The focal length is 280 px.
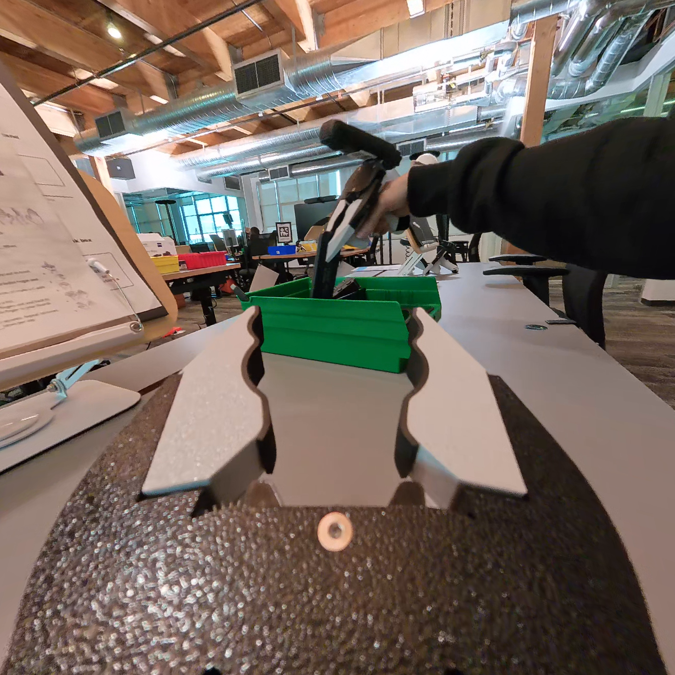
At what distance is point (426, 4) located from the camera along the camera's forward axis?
304.2cm

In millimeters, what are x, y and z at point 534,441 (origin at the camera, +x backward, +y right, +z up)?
(-70, 49, -26)

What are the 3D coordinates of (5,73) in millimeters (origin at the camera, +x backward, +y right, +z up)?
(-334, -391, 311)

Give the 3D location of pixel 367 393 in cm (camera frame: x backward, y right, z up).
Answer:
(-34.3, 3.7, -6.8)

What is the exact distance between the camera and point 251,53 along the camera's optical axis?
389.5 cm

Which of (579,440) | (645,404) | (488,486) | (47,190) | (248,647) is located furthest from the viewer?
(47,190)

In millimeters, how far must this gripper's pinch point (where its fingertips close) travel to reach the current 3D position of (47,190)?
386

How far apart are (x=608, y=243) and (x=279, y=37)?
5.13 metres

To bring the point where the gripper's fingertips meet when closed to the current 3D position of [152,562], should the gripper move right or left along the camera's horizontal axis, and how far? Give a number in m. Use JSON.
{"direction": "left", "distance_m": 0.030}

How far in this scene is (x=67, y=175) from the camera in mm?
334

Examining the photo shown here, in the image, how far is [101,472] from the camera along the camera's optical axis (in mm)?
63

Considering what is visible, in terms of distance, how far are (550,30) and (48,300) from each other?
4.44 metres

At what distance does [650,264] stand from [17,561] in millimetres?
588

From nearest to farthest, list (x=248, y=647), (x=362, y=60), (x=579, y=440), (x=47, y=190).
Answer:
(x=248, y=647), (x=579, y=440), (x=47, y=190), (x=362, y=60)

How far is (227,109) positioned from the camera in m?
3.70

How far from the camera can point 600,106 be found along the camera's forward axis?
14.300 ft

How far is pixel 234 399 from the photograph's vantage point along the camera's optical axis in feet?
0.27

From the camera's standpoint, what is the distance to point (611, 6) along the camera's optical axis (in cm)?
223.1

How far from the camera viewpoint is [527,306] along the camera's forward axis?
66.9cm

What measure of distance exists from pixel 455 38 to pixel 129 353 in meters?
4.33

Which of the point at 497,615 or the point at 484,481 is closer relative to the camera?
the point at 497,615

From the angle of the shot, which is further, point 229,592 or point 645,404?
point 645,404

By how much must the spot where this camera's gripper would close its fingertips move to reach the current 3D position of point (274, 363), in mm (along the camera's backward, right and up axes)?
(-298, -101, -56)

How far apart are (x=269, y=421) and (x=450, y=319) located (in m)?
0.60

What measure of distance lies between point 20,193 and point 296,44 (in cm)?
449.6

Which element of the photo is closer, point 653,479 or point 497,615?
point 497,615

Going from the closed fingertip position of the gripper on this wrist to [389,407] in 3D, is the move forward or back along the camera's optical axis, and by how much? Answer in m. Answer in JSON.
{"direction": "forward", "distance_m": 0.161}
